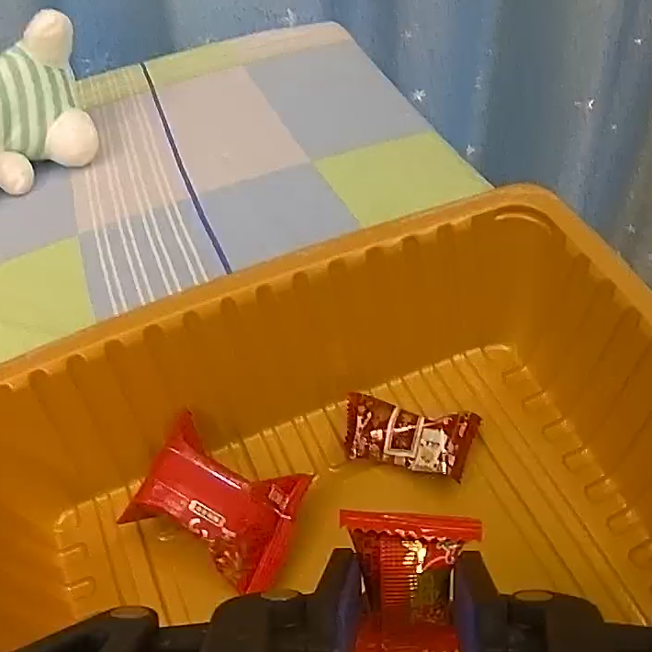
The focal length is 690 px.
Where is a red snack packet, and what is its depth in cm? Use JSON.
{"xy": [246, 520], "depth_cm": 23.3}
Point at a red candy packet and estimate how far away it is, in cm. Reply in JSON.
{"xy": [410, 553], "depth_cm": 14.7}
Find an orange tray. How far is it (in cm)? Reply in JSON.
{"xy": [491, 304], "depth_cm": 30.1}
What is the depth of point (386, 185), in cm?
39.0
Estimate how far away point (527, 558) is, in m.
0.254
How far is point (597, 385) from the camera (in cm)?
27.0
